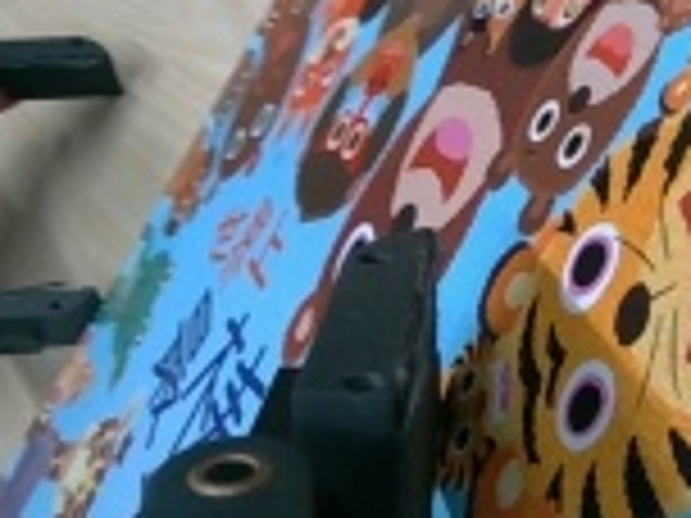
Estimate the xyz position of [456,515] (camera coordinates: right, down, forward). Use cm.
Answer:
(1.1, 2.6, 9.9)

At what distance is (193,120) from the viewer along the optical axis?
325 mm

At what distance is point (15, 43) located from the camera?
352mm

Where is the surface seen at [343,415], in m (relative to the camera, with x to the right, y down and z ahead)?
(0.000, 0.012, 0.078)

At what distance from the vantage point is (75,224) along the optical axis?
0.360 m

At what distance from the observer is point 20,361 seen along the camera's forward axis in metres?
0.356

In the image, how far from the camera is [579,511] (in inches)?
3.25

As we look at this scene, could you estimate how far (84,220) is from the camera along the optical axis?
0.356 metres

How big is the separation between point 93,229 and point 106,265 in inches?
0.79

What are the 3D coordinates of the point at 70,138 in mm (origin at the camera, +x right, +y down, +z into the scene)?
(-99, -45, 383)

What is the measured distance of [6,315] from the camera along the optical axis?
1.000 ft

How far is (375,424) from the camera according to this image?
0.078m

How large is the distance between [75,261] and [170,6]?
3.74 inches

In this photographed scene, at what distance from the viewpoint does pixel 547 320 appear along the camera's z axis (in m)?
0.099
